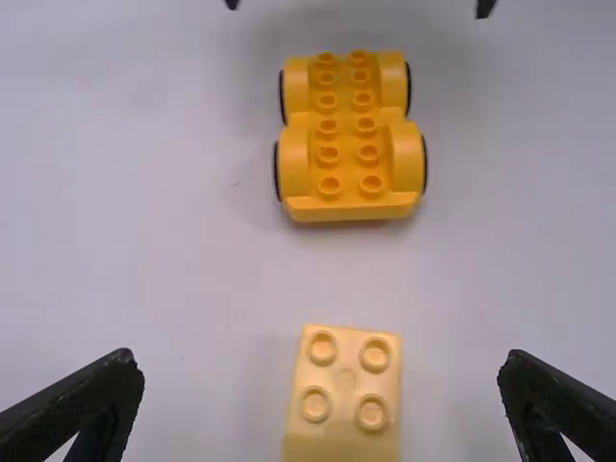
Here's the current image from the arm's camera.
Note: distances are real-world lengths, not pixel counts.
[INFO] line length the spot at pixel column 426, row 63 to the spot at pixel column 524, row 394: 19 cm.
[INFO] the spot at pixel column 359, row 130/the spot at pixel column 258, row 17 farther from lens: The spot at pixel column 258, row 17.
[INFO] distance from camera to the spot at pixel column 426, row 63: 21 cm.
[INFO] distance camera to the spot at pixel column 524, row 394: 8 cm.
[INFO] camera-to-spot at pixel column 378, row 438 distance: 10 cm.
